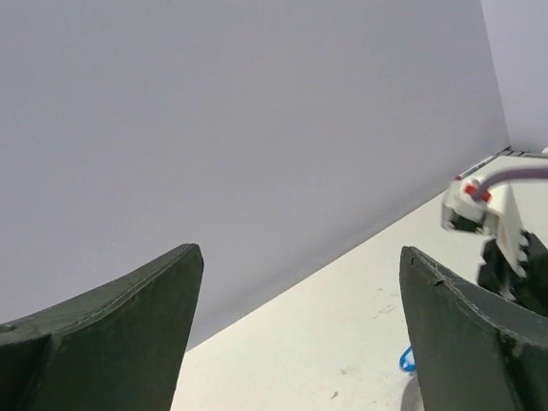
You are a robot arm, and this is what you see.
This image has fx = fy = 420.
Please verify whether the lens is less than 2000 mm from the spot at (x=248, y=249). True or false?
Answer:
true
The spot at (x=159, y=108) and the spot at (x=522, y=358): which is further from the camera?
Answer:
the spot at (x=159, y=108)
Between the spot at (x=425, y=218) and the spot at (x=406, y=195), how far is it?
Answer:
about 102 mm
How far is the spot at (x=248, y=249) from the spot at (x=291, y=119)?
Answer:
about 252 mm
